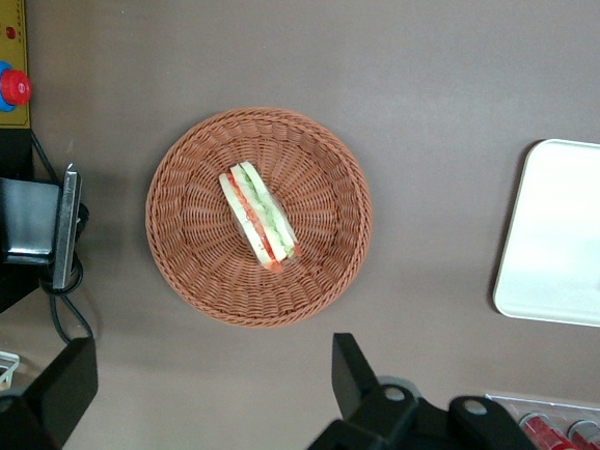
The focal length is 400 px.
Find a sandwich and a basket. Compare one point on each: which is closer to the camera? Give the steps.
Sandwich: at (258, 214), depth: about 48.4 cm
Basket: at (185, 253), depth: about 56.5 cm
Comparison: 48.4 < 56.5
Closer to the camera: sandwich
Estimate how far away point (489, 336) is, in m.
0.62
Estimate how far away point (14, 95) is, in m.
0.47
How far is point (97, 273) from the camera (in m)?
0.59
